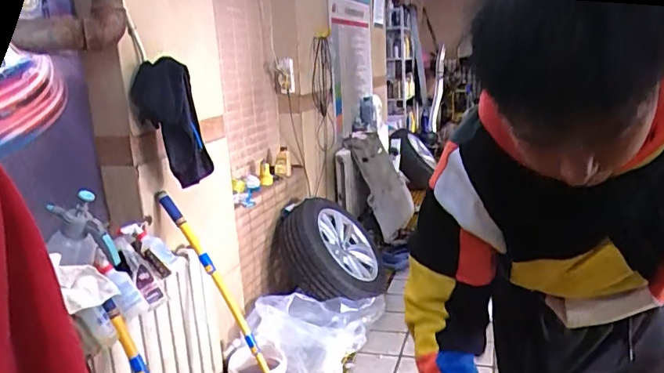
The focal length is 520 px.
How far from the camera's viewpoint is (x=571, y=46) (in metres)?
0.472

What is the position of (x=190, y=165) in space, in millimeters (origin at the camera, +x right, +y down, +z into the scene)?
(-531, -78, 1950)

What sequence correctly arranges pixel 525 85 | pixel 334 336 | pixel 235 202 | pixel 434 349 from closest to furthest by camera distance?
pixel 525 85, pixel 434 349, pixel 334 336, pixel 235 202

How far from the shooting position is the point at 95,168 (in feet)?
6.215

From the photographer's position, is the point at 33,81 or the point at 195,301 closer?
the point at 33,81

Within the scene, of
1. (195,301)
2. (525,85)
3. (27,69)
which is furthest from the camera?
(195,301)

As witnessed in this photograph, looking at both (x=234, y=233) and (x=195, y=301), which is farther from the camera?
(x=234, y=233)

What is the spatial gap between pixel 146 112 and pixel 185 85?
18.1 cm

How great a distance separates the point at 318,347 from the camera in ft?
8.099

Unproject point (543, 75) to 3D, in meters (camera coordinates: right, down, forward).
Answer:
(0.226, -0.118, 0.553)

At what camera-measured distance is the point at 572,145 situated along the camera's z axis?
0.544m

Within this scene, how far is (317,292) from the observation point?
2.877m

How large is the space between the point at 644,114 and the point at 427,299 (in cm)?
45.8

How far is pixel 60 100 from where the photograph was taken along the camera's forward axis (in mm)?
1752

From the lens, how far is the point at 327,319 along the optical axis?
9.221 feet

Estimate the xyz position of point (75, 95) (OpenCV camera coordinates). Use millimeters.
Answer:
(-909, -321, 1839)

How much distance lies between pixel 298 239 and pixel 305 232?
0.072 m

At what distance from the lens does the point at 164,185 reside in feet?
6.637

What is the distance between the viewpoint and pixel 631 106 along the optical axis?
0.486m

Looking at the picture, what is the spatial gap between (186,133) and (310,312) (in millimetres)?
1356

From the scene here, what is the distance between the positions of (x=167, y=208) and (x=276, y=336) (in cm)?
99.7

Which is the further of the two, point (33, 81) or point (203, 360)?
point (203, 360)

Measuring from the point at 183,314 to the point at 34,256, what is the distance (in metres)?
1.721
